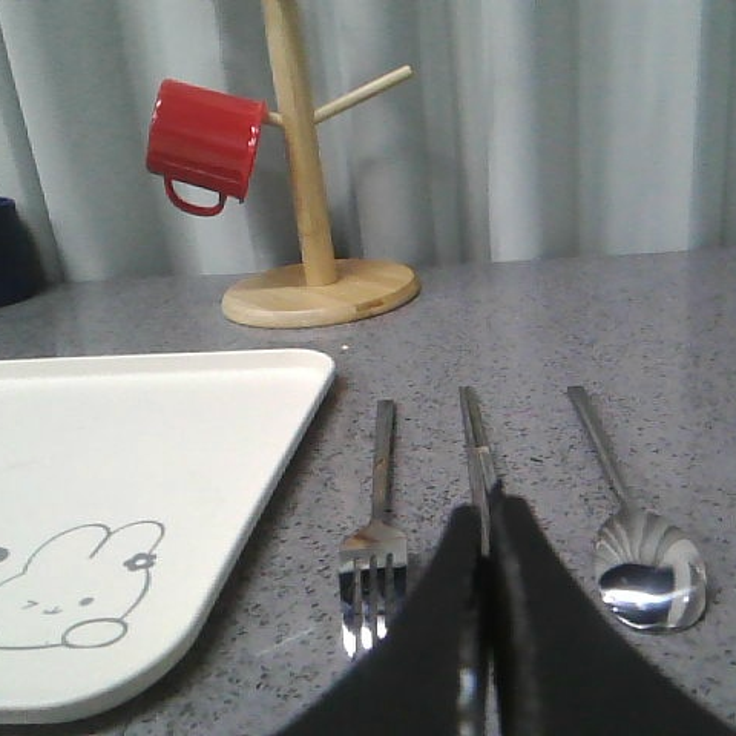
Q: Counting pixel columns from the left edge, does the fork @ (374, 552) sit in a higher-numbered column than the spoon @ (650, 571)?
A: No.
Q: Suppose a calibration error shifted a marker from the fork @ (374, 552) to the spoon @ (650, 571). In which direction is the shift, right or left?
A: Right.
